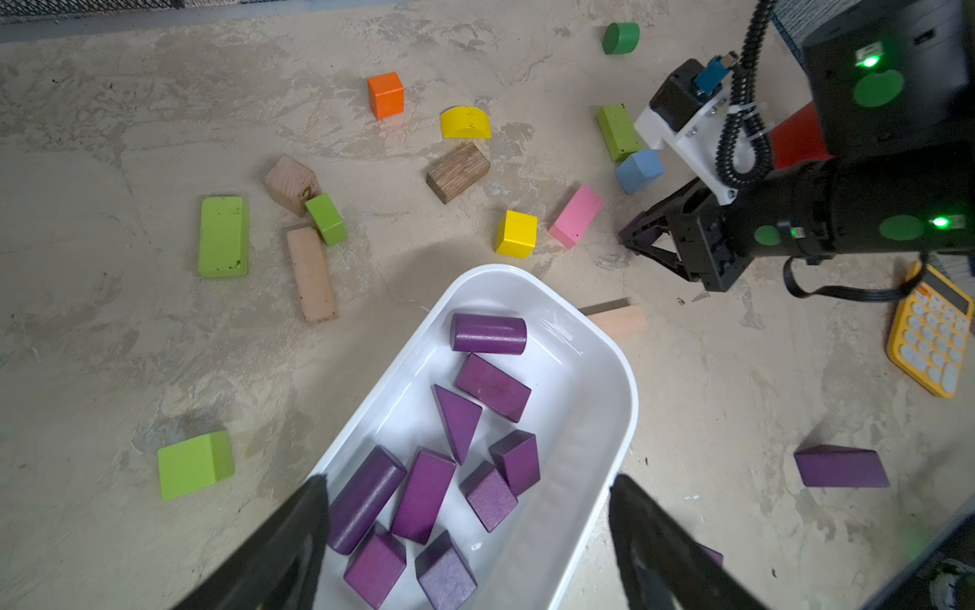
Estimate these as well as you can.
(1) Looking at this image, is the storage bin located at 607,369 placed to the right or the left of the long bar located at 364,498?
Solution: right
(2) As seen in the frame, should the long bar located at 364,498 be carried up or down to reach the storage bin located at 607,369?
Solution: up
(3) To put the long bar located at 364,498 at the cylinder located at 488,332, which way in the frame must it move? Answer with up or down.
Solution: up
(4) With the wedge located at 457,420 as the goal, is the required motion of the storage bin located at 607,369 to the left or to the right in the image?
Solution: left
